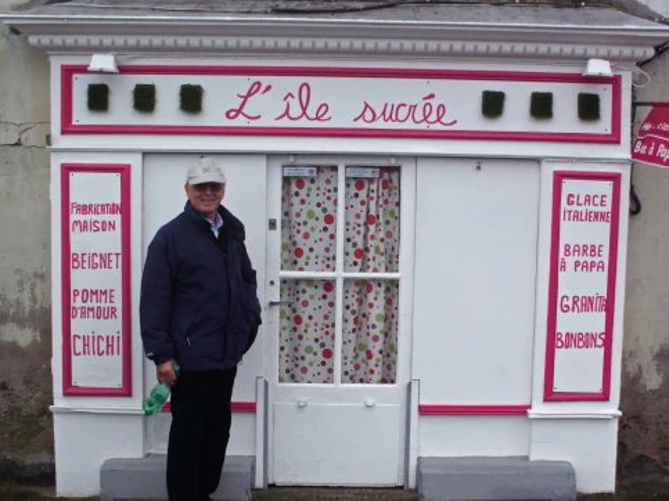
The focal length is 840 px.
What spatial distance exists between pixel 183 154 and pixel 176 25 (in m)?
0.79

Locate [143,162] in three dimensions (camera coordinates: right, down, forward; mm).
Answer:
(-1212, -557, 5355)

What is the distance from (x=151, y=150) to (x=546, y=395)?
299 centimetres

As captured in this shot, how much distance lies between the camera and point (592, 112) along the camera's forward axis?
5.37m

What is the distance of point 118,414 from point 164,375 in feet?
3.15

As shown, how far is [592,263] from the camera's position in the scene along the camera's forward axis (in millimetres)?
5444

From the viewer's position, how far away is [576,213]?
17.7 feet

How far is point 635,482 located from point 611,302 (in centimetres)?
129

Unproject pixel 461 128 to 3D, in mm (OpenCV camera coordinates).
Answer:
(813, -782, 5359)

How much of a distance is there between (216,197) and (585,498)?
312 cm

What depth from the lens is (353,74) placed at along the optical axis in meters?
5.33

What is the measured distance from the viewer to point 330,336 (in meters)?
5.55

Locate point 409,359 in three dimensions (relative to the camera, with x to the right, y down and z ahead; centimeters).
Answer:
(49, 71, 549)

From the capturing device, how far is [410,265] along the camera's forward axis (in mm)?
5453

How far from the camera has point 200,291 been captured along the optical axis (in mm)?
4751

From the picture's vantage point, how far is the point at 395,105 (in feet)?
17.5

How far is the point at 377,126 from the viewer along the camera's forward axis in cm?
534

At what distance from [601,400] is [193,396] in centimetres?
267
